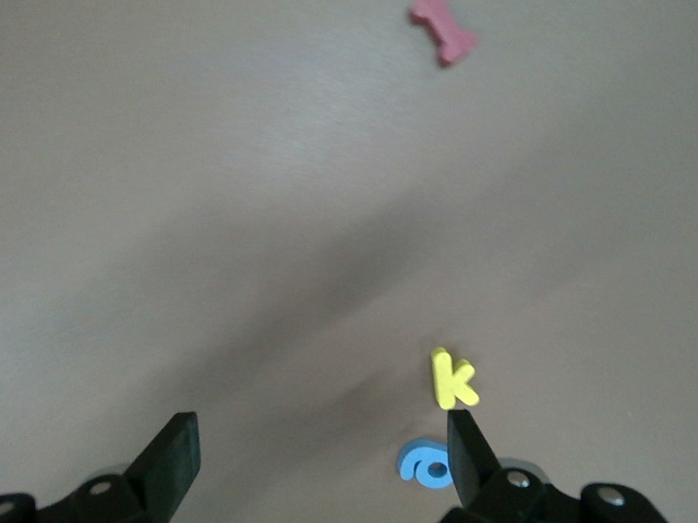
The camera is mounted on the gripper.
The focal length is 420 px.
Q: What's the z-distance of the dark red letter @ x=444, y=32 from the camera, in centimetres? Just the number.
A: 18.9
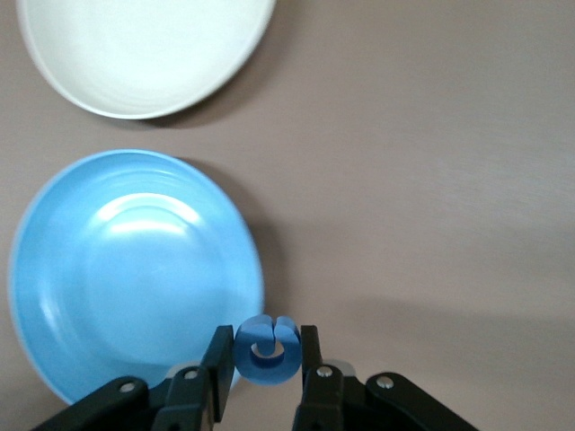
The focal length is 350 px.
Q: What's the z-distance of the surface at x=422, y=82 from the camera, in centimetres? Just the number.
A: 23.7
